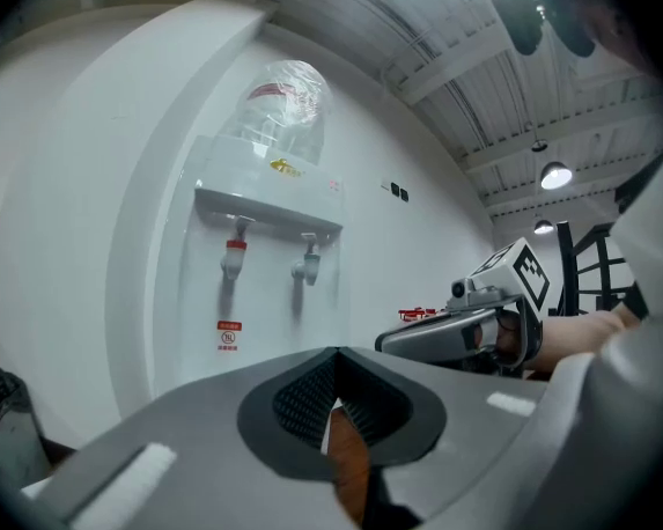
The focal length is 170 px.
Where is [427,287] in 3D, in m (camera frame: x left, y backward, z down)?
(-0.794, -1.345, 0.187)

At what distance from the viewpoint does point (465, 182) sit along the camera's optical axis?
2.548 metres

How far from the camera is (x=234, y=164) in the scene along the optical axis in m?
0.208

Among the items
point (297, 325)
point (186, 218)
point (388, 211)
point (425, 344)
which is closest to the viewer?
point (425, 344)

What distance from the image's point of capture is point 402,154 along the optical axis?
134.4 centimetres

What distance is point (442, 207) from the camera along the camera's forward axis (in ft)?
5.634

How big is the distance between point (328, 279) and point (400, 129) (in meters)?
1.903

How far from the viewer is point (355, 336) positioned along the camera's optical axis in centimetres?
87.1

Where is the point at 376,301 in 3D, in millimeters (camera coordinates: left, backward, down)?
(-260, -977, 209)

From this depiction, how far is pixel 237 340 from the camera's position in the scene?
0.226m

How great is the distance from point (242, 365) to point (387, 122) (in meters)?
1.919

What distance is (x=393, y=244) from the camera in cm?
112.1

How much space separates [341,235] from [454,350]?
25.3 cm

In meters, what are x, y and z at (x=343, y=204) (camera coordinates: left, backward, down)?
(-0.023, -0.325, -0.117)

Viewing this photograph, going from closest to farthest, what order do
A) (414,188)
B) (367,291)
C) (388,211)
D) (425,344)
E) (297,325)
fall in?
(425,344) < (297,325) < (367,291) < (388,211) < (414,188)

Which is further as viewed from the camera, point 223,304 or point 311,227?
point 311,227

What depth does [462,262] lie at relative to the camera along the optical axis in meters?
1.946

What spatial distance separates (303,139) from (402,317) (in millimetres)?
1004

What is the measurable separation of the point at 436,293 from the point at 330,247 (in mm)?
1495

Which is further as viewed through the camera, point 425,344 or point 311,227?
point 311,227

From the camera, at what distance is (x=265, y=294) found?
0.849 ft

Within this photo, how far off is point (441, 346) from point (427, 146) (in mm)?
2456

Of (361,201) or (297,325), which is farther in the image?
(361,201)
